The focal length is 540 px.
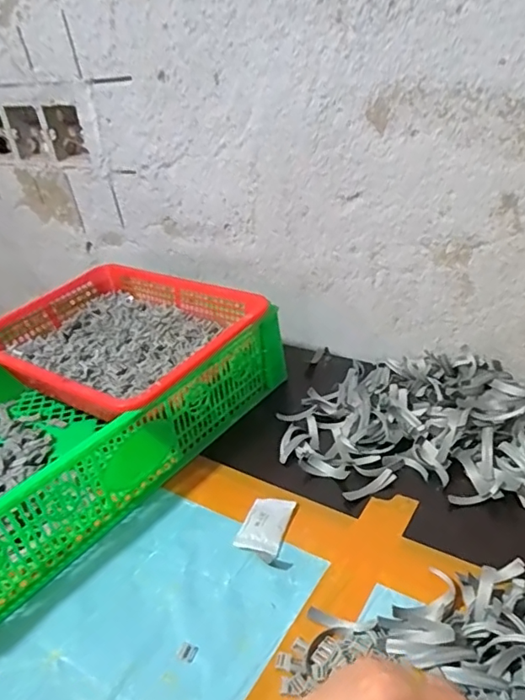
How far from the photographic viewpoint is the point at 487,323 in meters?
0.601

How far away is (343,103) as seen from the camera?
590 millimetres

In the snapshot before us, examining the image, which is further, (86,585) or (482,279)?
(482,279)

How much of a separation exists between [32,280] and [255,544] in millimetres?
837

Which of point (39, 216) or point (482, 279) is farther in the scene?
point (39, 216)

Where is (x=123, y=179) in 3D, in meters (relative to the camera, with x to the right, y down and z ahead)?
(-0.190, -0.228, 0.815)

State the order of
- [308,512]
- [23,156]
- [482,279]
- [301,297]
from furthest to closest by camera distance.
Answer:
[23,156], [301,297], [482,279], [308,512]

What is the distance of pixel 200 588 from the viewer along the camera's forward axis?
0.428 metres

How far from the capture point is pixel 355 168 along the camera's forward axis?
2.015ft

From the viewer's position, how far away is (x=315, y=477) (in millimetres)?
529

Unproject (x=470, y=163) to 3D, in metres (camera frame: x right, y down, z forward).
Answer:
(0.199, -0.172, 0.543)

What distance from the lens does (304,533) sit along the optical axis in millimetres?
467

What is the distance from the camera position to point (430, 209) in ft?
1.915

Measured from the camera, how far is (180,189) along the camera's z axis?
2.523 ft

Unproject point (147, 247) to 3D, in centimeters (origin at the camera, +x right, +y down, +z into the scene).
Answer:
(-16.8, -14.5, 85.6)

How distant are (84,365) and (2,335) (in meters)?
0.107

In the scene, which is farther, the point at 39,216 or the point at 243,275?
the point at 39,216

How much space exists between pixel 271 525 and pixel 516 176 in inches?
15.46

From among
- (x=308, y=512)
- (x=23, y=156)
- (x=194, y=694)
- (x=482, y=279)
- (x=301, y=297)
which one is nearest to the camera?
(x=194, y=694)

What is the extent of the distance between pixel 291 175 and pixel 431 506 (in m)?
0.402

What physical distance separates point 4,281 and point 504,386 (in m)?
0.995

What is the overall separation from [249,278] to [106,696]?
1.775 ft

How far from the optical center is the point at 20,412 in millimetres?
667
